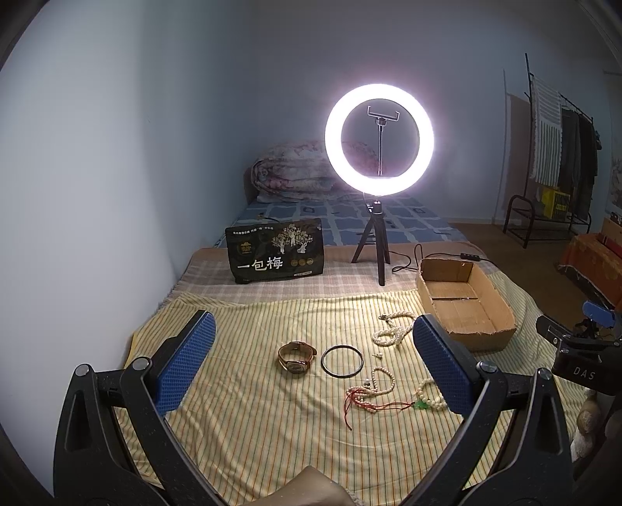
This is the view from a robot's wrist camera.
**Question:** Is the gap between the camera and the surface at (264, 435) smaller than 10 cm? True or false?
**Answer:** False.

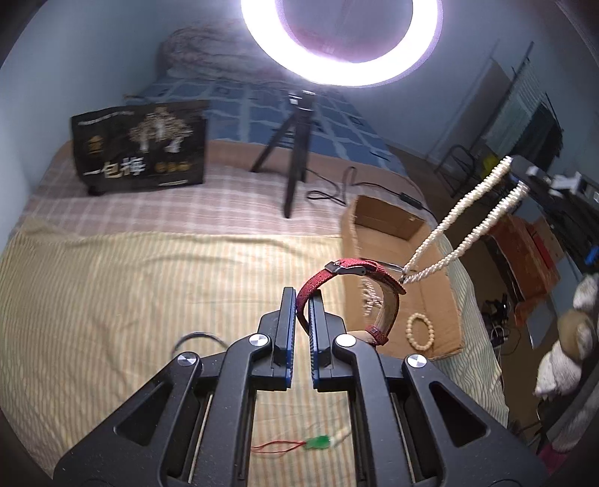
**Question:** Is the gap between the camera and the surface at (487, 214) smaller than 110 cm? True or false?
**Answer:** False.

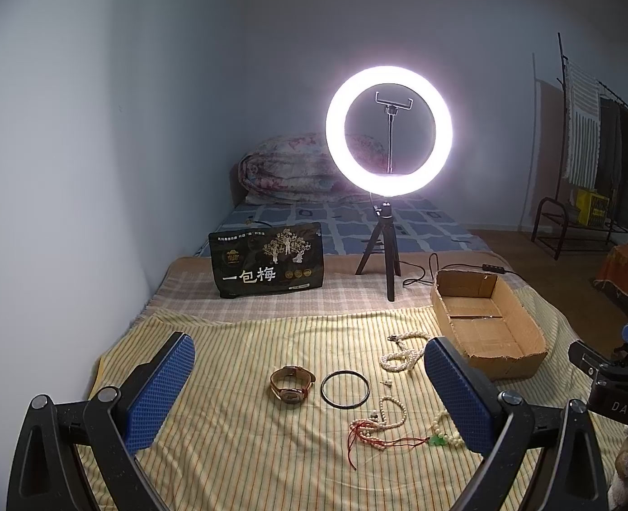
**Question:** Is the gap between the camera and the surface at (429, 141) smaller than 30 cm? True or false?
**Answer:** False.

